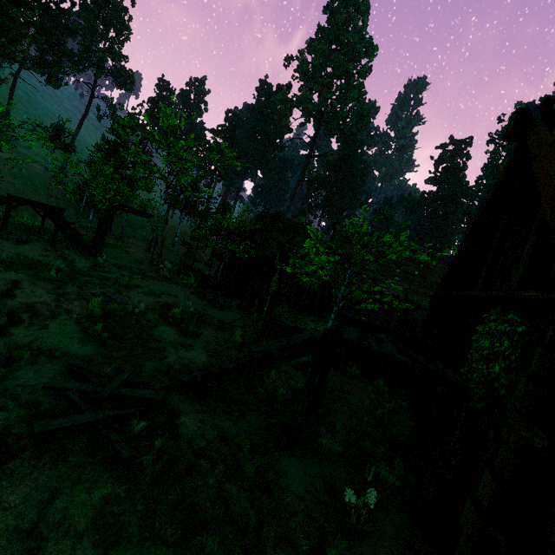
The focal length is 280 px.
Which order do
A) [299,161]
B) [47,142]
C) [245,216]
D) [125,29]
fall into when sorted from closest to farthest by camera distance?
[245,216] → [47,142] → [125,29] → [299,161]

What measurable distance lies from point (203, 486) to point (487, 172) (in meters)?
64.0

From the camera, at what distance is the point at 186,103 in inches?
2250

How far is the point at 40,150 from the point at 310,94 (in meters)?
48.5

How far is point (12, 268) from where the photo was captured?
366 inches

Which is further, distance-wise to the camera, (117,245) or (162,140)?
(162,140)

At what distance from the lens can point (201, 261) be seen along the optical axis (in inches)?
1368

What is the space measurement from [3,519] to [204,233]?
48.5 ft

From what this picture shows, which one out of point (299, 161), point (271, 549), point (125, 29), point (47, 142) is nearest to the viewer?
point (271, 549)

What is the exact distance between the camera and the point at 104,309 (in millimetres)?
8227

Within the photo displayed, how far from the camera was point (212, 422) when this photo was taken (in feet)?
16.0

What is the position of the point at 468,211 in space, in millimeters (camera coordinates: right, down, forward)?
(40009, -13881, 58062)

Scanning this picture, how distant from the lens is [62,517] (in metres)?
3.00

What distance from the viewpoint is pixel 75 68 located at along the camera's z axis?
39.0 meters

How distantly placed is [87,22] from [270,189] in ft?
131

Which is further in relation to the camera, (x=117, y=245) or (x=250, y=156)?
(x=250, y=156)

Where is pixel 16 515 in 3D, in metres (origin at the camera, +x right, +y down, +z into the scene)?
(-2.72, 2.49, 2.90)

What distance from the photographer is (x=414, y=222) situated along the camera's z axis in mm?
64875

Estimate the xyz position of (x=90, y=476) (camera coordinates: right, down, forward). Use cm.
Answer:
(-233, 248, 346)

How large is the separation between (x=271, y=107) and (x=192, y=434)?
6899 centimetres

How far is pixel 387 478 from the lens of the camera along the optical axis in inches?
185

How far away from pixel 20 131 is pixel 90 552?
2857 inches

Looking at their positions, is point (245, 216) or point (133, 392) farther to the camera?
point (245, 216)
